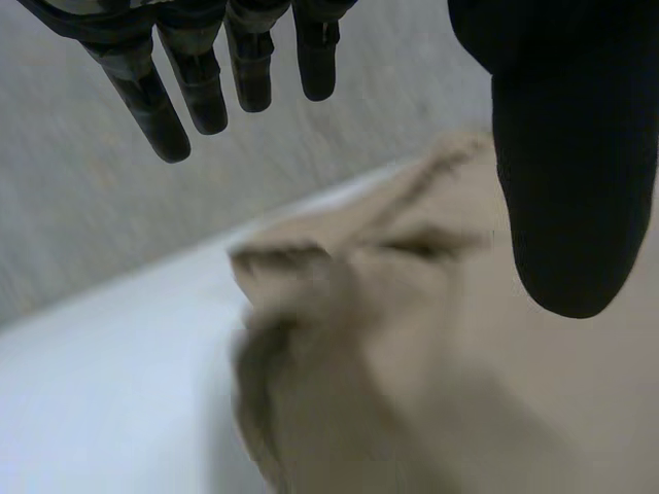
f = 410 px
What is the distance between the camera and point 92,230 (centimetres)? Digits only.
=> 57.9
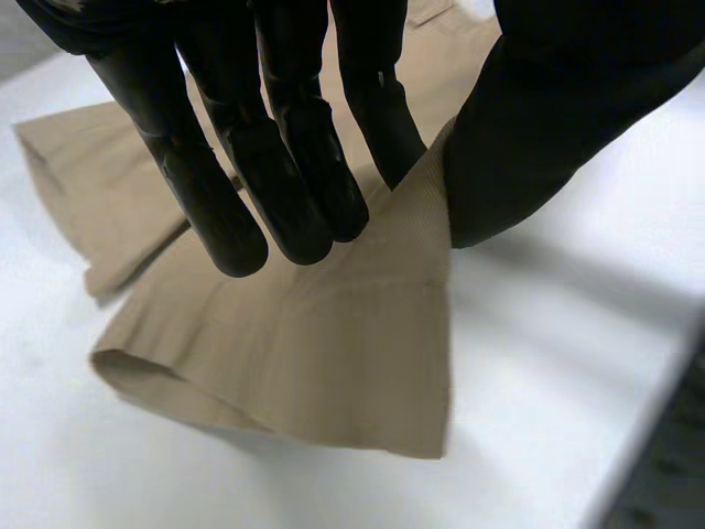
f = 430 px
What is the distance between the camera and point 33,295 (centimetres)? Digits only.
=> 41.7
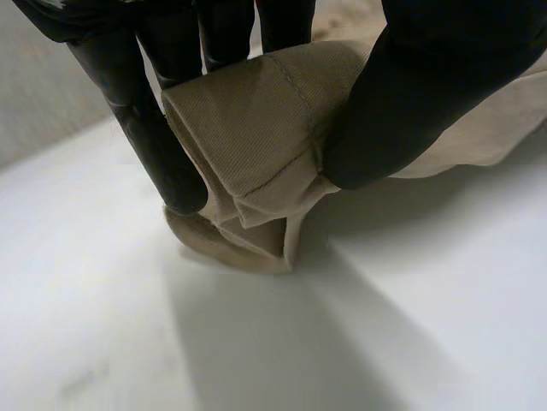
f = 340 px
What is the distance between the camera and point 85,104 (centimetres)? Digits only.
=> 61.4
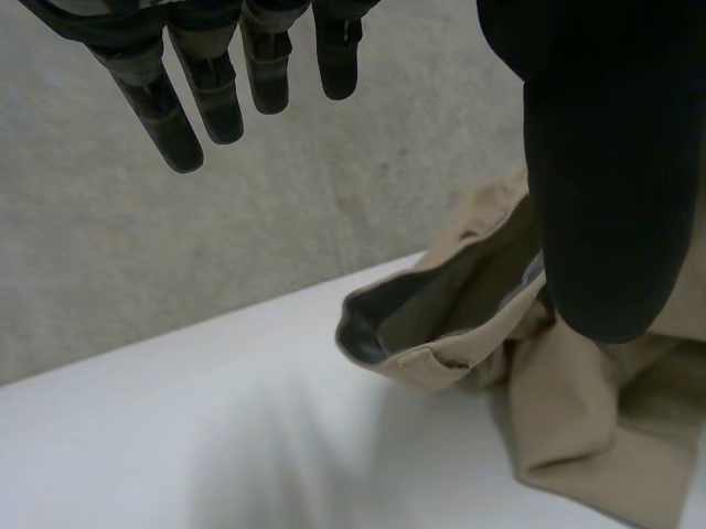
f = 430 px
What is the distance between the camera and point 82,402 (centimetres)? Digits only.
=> 49.6
